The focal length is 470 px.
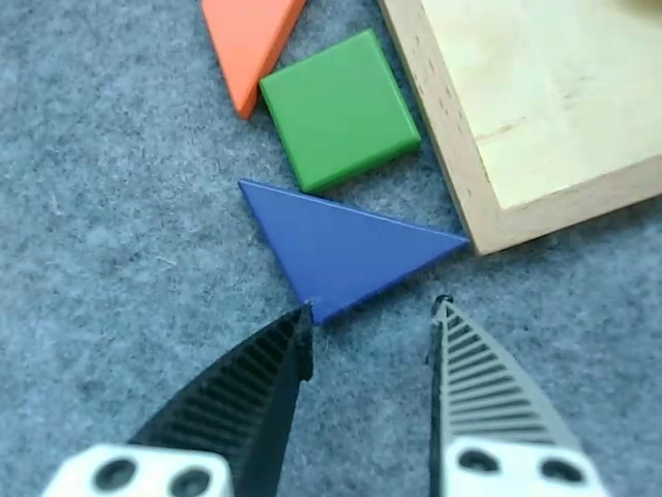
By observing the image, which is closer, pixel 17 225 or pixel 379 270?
pixel 379 270

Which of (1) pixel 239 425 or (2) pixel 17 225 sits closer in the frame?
(1) pixel 239 425

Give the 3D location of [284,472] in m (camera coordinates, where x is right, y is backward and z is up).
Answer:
(-0.013, -0.129, -0.061)

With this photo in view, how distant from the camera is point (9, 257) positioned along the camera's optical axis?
14.3 centimetres

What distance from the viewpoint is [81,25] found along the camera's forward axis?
14.5 cm

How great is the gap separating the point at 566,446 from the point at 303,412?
7.3 cm

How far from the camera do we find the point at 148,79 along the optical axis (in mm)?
142

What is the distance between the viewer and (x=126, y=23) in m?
0.144

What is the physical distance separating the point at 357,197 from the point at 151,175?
0.062 metres

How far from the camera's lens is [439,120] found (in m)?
0.124

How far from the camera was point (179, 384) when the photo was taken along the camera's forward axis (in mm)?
135

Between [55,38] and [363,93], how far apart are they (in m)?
0.100

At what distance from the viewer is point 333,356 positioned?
5.14 inches

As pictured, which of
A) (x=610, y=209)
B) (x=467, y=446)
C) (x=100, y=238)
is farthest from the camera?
(x=100, y=238)

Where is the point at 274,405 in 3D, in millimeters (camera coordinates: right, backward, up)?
(-11, -92, -31)

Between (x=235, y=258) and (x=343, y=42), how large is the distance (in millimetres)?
67

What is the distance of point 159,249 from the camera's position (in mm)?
138
